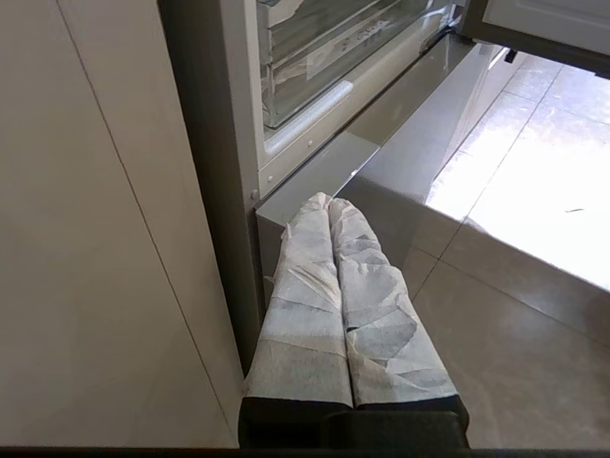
(1) I want to know how far the spot at pixel x=99, y=128 is from the camera. Answer in a sentence.
Solution: The spot at pixel x=99, y=128 has a depth from the camera of 0.299 meters.
(2) For this image, determine the depth of the spot at pixel x=108, y=192. Answer in a sentence.
Solution: The range from the camera to the spot at pixel x=108, y=192 is 0.333 meters.
(3) Estimate how far from the lens the spot at pixel x=208, y=100 is. Answer in a sentence.
Solution: The distance from the camera to the spot at pixel x=208, y=100 is 0.383 meters.
(4) From this vantage point, how far off is the spot at pixel x=494, y=104? Answer in a sentence.
Solution: Relative to the camera, the spot at pixel x=494, y=104 sits at a depth of 1.853 meters.
(5) What is the Euclidean distance between the spot at pixel x=274, y=203 and the spot at pixel x=208, y=100? Answer in a sentence.
Solution: The distance from the spot at pixel x=274, y=203 to the spot at pixel x=208, y=100 is 0.160 meters.
(6) Less than 0.2 meters between the lens and the spot at pixel x=218, y=99?
Solution: no
(7) Need depth of the spot at pixel x=109, y=315 from the camera. Answer in a sentence.
Solution: The spot at pixel x=109, y=315 lies at roughly 0.409 meters from the camera.
